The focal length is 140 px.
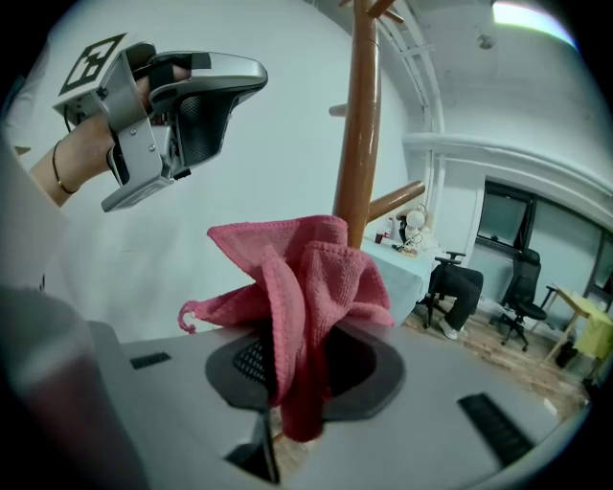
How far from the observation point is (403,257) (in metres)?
0.843

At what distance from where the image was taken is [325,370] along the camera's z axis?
0.071m

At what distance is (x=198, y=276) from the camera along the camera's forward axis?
1.611 feet

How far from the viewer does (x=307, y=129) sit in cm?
61.3

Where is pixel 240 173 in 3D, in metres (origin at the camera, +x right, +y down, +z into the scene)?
(-0.253, -0.273, 0.502)

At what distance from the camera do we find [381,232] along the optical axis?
1.146m

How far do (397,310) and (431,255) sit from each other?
641 millimetres

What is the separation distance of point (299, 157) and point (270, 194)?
240 mm

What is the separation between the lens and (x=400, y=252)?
92.5cm

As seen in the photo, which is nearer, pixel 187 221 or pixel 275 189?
pixel 187 221

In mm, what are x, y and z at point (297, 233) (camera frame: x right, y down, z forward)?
(-6, -7, 93)

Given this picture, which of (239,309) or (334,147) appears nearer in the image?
(239,309)

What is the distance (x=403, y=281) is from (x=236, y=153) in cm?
100.3

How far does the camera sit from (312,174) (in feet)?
2.348

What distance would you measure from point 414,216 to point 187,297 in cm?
130.0

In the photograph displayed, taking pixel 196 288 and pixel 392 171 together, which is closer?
pixel 196 288

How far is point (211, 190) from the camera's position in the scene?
0.451 metres
